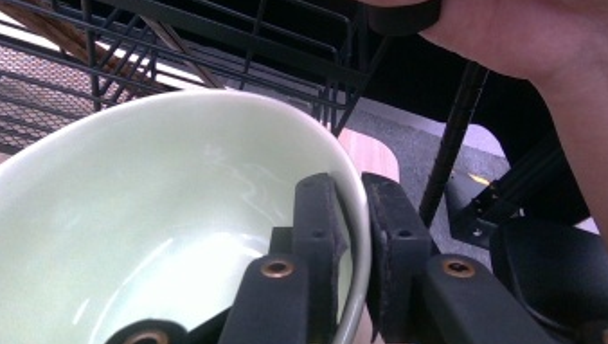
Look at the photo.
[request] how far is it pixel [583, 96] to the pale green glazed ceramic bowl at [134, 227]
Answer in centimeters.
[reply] 18.1
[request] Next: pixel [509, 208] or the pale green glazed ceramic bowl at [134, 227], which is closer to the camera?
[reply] pale green glazed ceramic bowl at [134, 227]
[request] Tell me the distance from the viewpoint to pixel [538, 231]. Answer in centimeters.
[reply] 27.5
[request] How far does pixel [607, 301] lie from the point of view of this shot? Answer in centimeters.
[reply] 24.0
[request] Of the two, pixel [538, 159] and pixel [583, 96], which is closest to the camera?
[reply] pixel [583, 96]
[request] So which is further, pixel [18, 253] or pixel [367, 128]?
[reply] pixel [367, 128]
